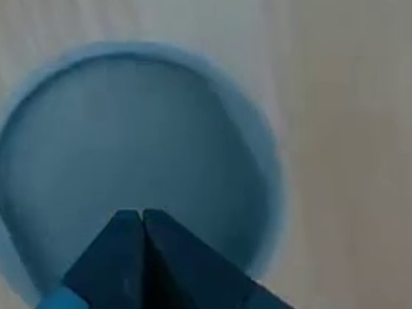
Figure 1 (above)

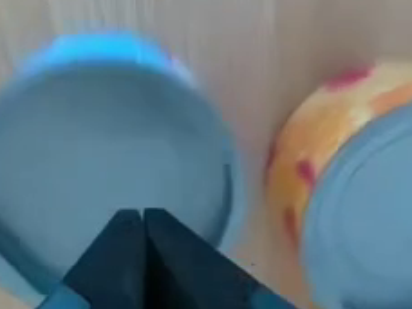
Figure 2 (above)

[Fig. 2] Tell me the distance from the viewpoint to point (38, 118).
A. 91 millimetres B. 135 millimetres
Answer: B. 135 millimetres
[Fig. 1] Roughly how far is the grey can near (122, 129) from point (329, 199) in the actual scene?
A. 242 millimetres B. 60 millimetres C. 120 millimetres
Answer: B. 60 millimetres
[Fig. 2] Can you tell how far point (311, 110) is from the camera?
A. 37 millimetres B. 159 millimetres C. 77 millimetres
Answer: B. 159 millimetres
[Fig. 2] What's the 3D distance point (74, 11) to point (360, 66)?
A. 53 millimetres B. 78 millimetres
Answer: B. 78 millimetres
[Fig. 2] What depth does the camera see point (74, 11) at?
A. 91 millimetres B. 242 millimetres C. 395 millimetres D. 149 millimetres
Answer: D. 149 millimetres
